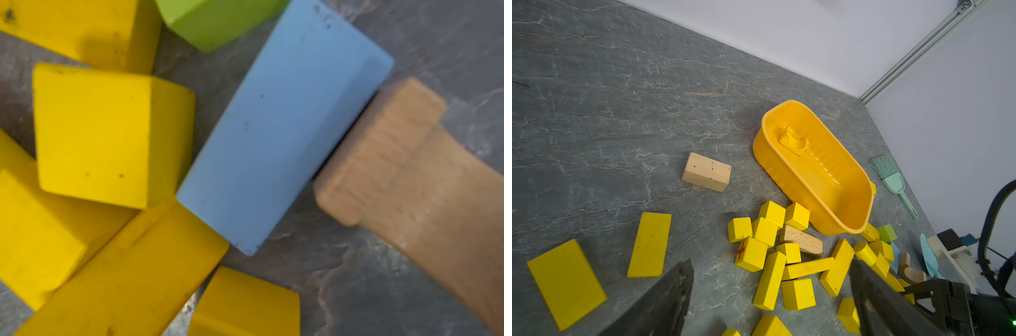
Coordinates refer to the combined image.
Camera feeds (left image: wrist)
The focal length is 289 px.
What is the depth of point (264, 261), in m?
0.101
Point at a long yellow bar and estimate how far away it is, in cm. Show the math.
Pixel: (116, 307)
Edges: (82, 267), (161, 334)
Size in pixels = sqrt((161 - 82)^2 + (334 - 267)^2) = 104 px
True size ≈ 2.9 cm
Distance from the camera = focal length * true size / size in pixels = 289 * 2.9 / 104 = 8.1 cm
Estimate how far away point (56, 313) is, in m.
0.079
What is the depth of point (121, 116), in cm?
6.7
